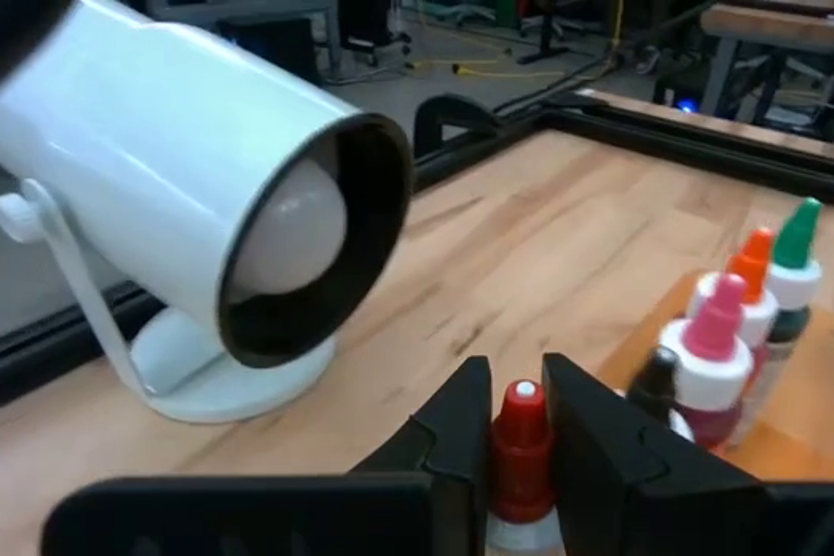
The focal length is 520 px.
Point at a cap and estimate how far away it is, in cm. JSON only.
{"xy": [791, 255], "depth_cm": 19.1}
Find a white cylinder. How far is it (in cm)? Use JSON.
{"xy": [153, 121], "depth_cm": 17.1}
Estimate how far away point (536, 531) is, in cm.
9.0
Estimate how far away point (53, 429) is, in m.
0.24
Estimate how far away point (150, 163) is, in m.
0.17
